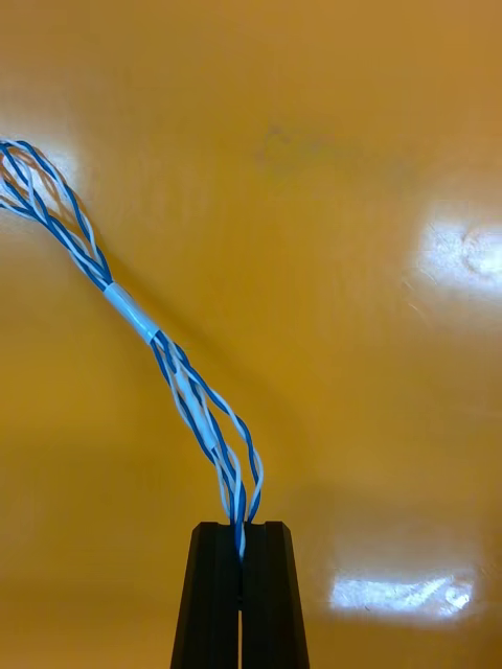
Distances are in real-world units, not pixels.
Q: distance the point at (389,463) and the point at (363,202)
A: Roughly 0.086 metres.
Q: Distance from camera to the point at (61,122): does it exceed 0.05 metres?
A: Yes.
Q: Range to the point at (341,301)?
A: Roughly 0.129 metres.
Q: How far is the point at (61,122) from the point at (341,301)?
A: Roughly 0.099 metres.
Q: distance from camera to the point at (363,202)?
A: Roughly 0.124 metres.
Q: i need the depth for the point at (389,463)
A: Roughly 0.139 metres.
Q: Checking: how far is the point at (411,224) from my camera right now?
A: Roughly 0.126 metres.
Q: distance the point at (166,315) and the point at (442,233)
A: Roughly 0.089 metres.
